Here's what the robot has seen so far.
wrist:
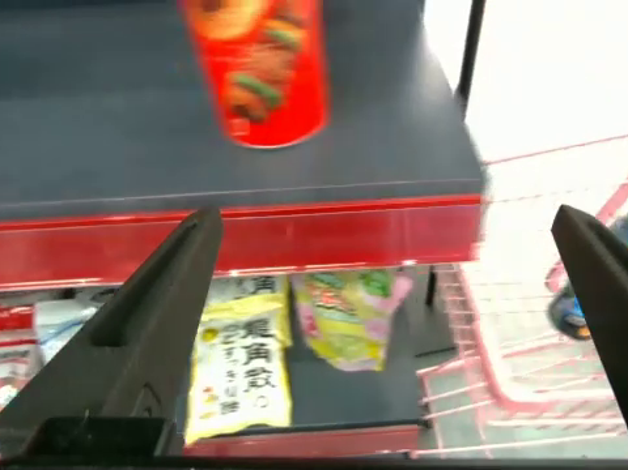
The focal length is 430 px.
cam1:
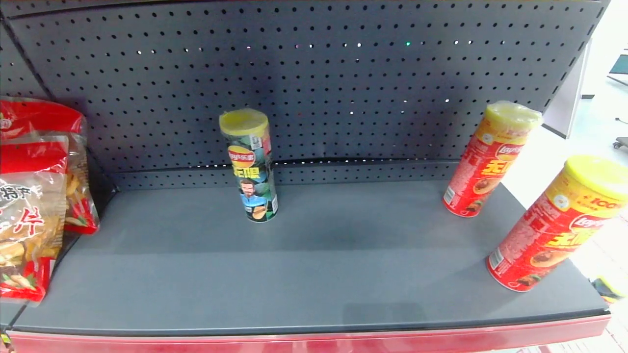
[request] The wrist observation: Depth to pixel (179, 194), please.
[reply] 21.2 cm
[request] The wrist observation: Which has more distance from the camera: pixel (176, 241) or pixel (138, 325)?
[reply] pixel (176, 241)
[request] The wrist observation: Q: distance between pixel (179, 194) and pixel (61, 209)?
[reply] 5.9 cm
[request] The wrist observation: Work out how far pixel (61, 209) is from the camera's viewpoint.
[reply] 21.9 cm
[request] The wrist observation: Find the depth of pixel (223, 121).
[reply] 24.4 cm
